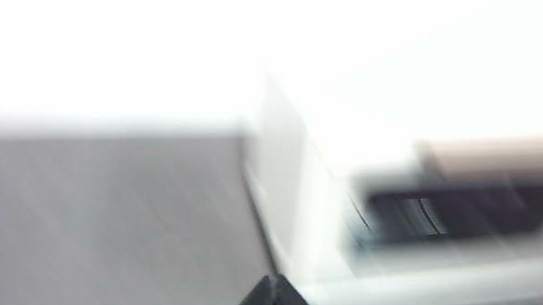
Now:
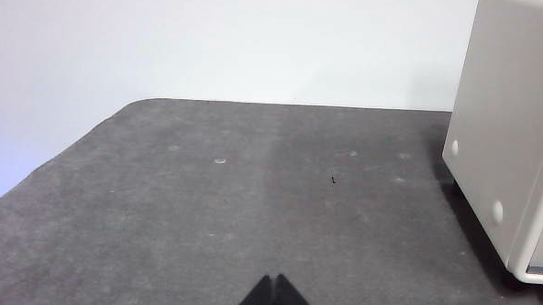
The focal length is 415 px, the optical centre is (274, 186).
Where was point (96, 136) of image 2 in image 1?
out of view
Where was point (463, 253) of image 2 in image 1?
hidden
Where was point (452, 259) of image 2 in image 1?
hidden
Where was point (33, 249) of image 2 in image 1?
out of view
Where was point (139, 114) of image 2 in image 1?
out of view
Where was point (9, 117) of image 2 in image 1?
out of view
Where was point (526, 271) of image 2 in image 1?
hidden
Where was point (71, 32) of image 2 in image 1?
out of view
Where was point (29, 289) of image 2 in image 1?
out of view
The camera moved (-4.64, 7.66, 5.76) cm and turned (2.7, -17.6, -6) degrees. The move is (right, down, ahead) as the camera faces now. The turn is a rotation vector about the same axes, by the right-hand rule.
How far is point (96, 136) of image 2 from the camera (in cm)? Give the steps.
Same point in image 1: out of view, so can't triangulate
Depth by eye ≈ 60.0 cm
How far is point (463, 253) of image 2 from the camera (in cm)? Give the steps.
Same point in image 1: hidden, so can't triangulate
Depth by eye ≈ 36.9 cm
